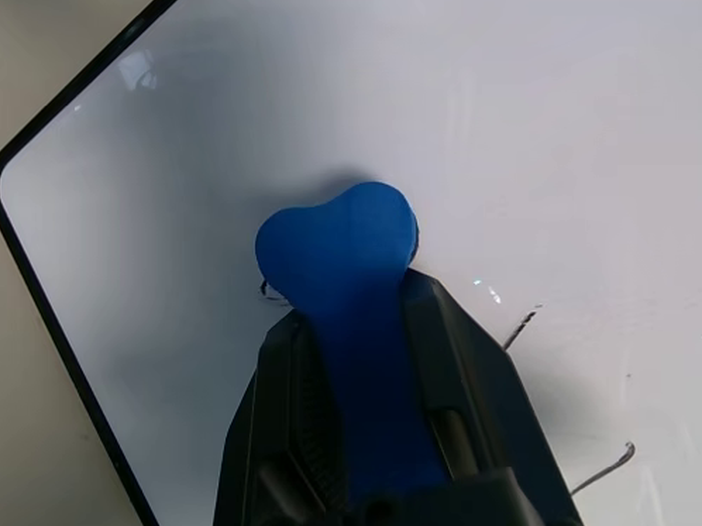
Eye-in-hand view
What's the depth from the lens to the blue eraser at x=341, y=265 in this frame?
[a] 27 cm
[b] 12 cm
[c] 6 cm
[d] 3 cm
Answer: b
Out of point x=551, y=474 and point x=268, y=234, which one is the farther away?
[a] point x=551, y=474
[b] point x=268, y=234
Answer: b
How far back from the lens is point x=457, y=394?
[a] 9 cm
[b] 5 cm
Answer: a
